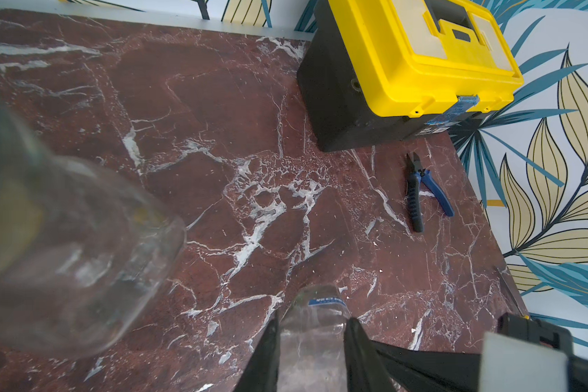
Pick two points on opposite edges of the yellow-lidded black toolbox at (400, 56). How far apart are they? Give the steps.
Real size ≈ 37.0 cm
Edges: (297, 77), (503, 37)
Size in pixels = sqrt((503 - 297)^2 + (77 - 37)^2) = 210 px
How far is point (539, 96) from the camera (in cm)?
47.7
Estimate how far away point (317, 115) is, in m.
0.366
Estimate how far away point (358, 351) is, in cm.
7.6
